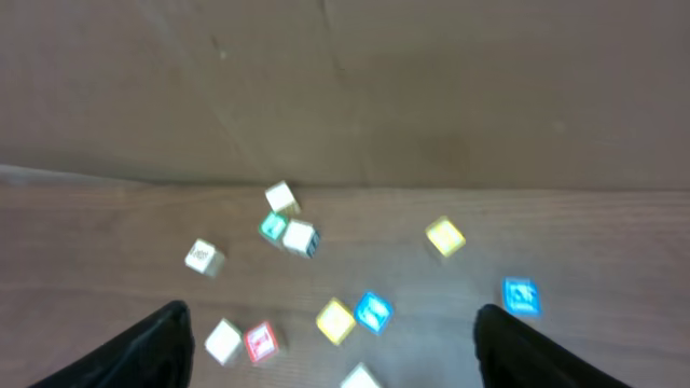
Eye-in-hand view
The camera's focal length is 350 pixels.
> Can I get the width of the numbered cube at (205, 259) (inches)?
~1.6 inches
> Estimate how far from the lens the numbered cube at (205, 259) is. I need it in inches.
~16.5 inches
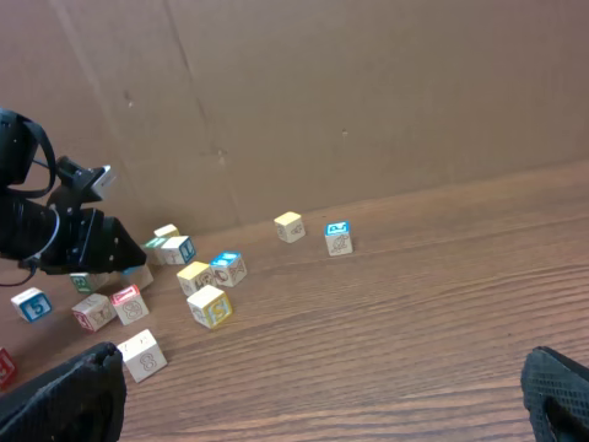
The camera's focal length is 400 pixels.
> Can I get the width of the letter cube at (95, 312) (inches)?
~1.6 inches
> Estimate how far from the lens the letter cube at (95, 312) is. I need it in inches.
~17.6 inches
